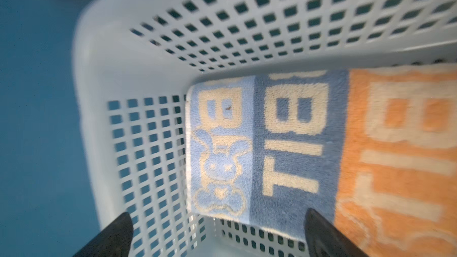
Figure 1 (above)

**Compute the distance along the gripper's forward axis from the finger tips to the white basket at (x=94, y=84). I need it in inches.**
2.4 inches

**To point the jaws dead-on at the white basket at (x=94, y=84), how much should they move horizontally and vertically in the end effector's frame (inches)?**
3.5 inches left and 1.9 inches up

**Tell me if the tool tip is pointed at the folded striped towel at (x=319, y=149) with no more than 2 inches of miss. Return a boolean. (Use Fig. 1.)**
false

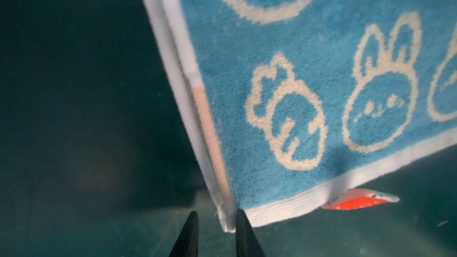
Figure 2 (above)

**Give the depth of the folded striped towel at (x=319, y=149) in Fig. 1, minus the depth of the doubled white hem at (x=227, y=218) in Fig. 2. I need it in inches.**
1.0 inches

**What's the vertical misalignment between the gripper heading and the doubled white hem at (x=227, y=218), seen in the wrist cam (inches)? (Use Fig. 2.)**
0.5 inches down

